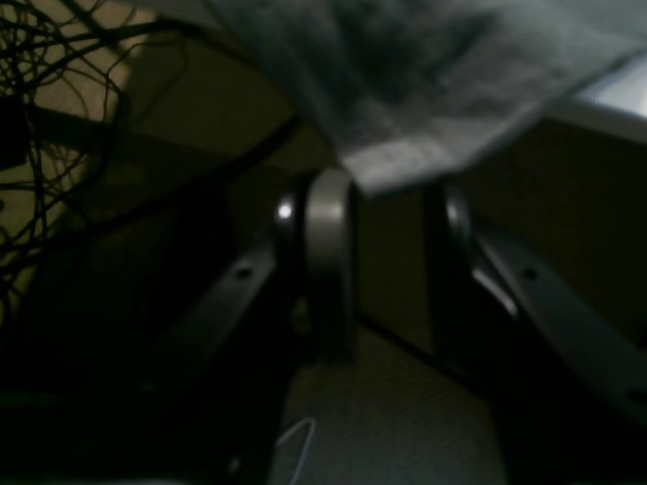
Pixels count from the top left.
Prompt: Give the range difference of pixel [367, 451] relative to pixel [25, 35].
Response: -19.7 cm

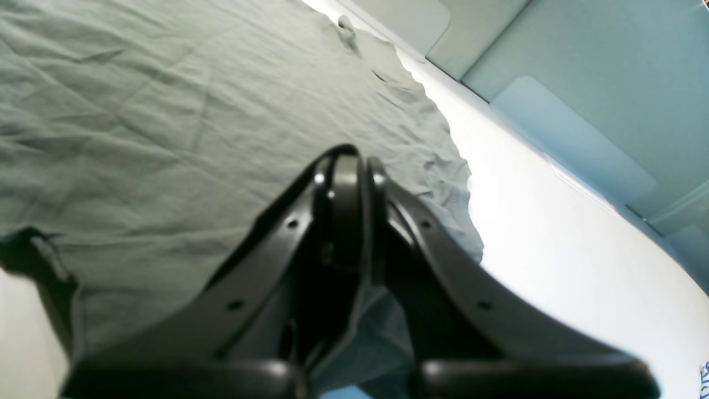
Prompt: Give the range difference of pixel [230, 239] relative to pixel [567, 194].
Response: -47.7 cm

